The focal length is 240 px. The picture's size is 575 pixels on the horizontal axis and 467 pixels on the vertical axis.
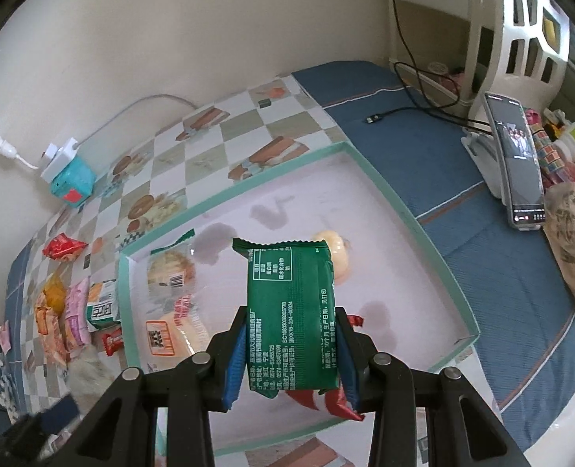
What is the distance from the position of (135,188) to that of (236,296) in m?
0.272

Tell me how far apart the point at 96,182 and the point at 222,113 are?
12.41 inches

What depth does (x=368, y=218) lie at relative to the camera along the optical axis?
0.734 ft

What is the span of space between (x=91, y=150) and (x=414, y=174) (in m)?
0.583

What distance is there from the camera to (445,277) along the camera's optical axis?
0.163m

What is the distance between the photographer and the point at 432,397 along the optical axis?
0.055 meters

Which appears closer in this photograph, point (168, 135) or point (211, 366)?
point (211, 366)

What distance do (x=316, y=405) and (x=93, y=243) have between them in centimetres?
39.4

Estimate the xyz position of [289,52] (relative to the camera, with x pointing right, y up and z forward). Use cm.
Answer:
(0.3, 35.9, 38.2)

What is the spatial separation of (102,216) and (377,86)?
0.524m

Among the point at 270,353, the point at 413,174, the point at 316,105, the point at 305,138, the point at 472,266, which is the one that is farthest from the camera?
the point at 316,105

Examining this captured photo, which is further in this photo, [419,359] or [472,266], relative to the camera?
[472,266]

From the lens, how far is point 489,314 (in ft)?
0.507

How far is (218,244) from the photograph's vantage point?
0.244 meters

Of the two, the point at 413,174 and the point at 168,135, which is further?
the point at 168,135

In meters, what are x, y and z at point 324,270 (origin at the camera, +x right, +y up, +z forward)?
(0.017, -0.017, 0.110)

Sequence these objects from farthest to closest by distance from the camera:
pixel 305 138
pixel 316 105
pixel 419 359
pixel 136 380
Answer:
pixel 316 105
pixel 305 138
pixel 419 359
pixel 136 380

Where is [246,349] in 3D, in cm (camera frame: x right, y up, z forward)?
(-1.7, -4.9, 9.3)

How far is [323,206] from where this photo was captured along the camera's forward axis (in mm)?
241

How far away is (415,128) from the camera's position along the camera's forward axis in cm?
27.8

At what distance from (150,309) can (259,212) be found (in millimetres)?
159

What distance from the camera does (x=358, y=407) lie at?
0.193 feet

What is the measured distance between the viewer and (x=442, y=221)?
0.684ft
